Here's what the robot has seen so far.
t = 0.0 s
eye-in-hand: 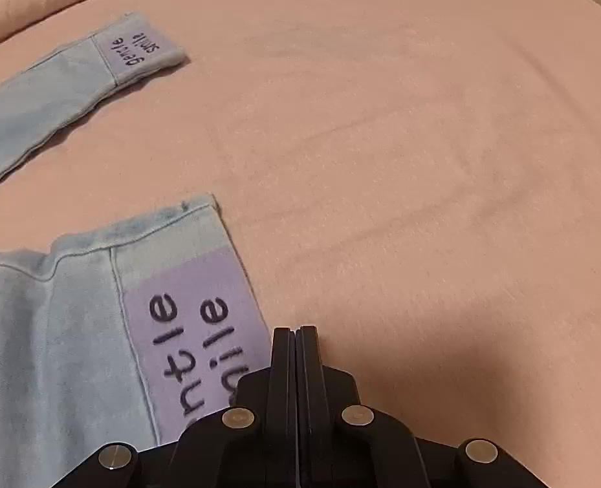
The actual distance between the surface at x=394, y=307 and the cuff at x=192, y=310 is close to 78 mm.
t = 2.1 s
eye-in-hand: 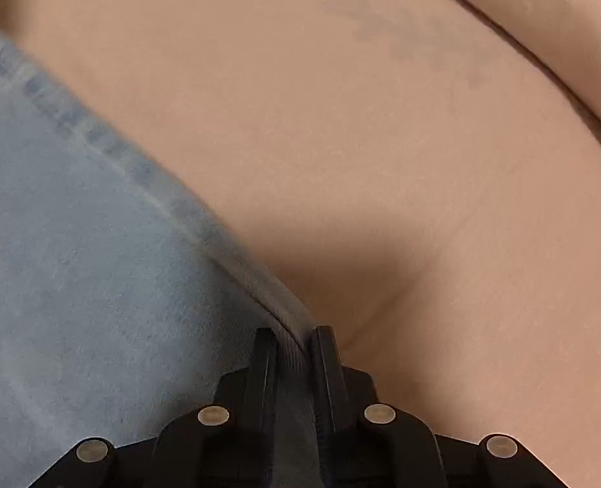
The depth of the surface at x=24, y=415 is 123 mm.
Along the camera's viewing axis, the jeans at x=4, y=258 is 141 mm out.
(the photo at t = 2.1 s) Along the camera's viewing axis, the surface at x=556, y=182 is 207 mm out.
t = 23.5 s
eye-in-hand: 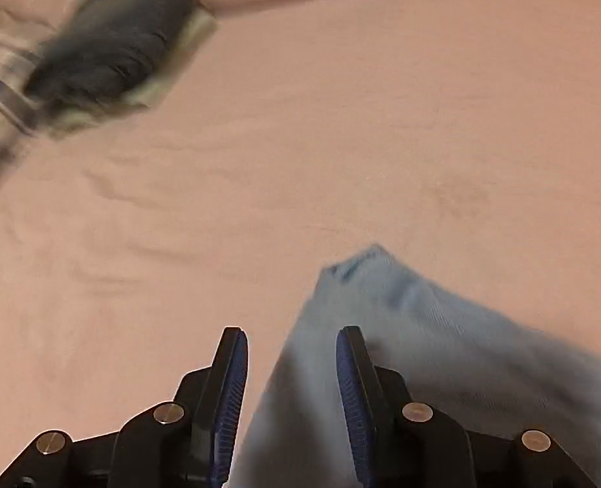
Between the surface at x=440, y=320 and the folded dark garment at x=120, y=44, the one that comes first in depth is the surface at x=440, y=320.
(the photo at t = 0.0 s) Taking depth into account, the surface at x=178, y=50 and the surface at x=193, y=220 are 157 mm apart.
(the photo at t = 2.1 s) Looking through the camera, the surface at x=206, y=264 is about 154 mm away.
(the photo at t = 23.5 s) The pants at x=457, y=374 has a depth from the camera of 147 mm.
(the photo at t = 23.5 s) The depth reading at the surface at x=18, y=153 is 523 mm.
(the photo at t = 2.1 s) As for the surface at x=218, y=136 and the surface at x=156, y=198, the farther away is the surface at x=218, y=136.
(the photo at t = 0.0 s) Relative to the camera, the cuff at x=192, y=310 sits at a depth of 154 mm.
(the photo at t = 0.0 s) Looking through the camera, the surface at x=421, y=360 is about 142 mm away.
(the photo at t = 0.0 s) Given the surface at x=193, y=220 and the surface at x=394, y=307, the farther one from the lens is the surface at x=193, y=220.
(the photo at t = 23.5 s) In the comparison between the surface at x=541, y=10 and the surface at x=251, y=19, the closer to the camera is the surface at x=541, y=10.
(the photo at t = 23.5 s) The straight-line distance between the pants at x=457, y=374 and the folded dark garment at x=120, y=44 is 458 mm.
